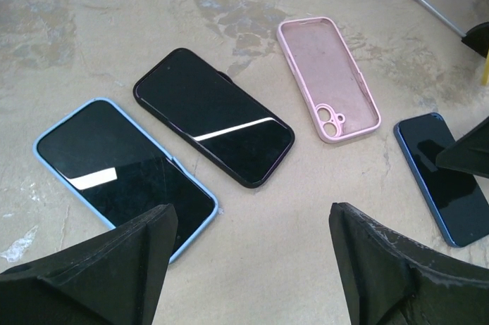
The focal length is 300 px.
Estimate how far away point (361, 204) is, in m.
0.305
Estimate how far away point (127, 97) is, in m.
0.285
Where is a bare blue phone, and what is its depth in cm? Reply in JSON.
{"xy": [446, 179], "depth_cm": 32.9}
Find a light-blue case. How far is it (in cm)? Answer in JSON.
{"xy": [194, 180], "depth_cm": 26.3}
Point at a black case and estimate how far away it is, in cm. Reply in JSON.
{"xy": [213, 115], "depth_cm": 28.7}
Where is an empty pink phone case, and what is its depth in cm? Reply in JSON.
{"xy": [327, 77], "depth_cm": 33.9}
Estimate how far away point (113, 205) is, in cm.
24.1
